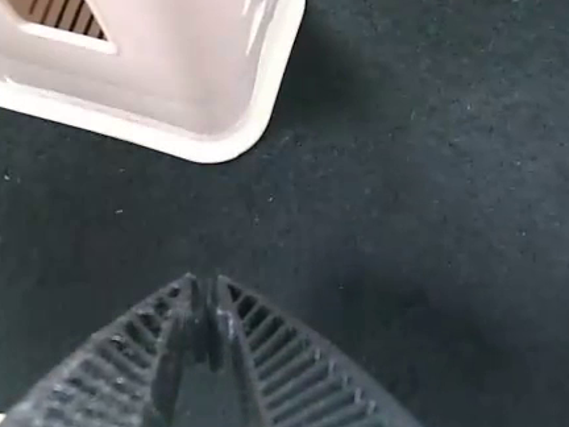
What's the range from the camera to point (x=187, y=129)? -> 163 mm
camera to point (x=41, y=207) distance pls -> 172 mm
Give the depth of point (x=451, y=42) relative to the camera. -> 180 mm
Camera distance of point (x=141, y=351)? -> 104 mm
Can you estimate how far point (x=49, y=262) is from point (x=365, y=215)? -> 91 mm
